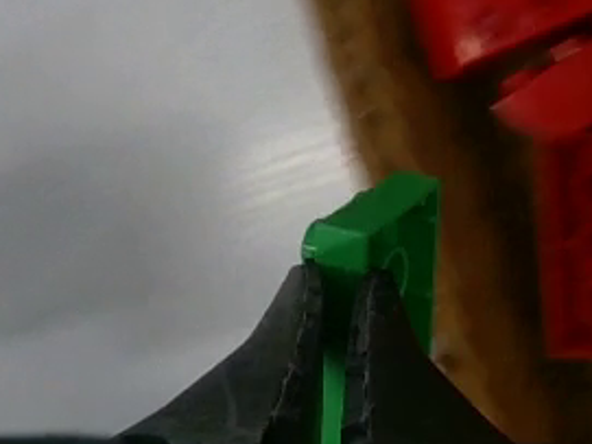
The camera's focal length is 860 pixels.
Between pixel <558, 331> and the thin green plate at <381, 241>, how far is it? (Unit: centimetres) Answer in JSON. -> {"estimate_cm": 11.4}
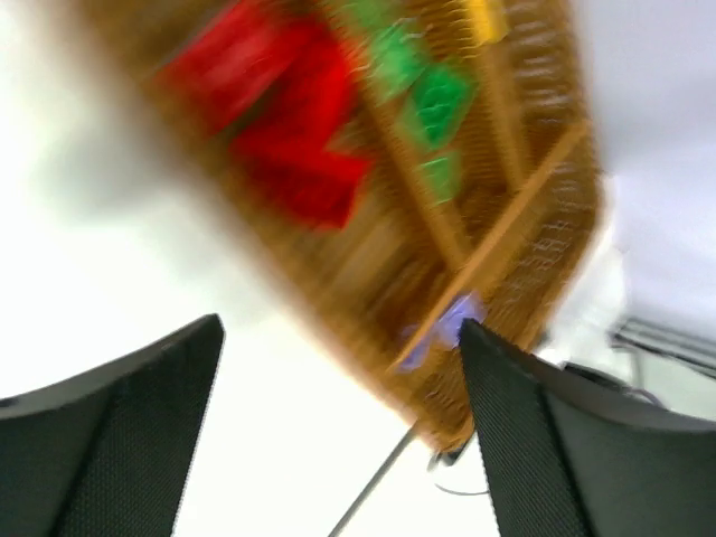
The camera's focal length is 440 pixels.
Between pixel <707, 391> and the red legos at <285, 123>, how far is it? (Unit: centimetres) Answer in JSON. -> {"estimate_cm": 97.5}
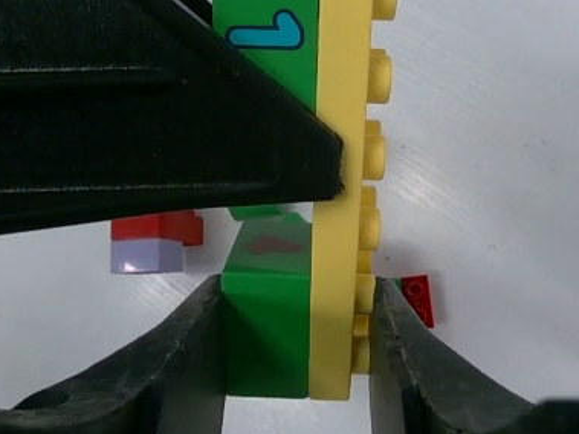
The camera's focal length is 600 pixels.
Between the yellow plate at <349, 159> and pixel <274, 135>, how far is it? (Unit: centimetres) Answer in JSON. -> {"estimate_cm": 1.6}
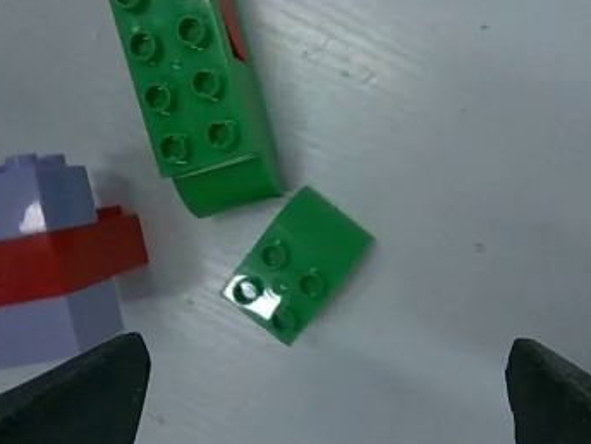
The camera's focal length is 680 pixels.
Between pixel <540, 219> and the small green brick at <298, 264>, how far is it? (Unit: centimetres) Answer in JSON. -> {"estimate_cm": 8.6}
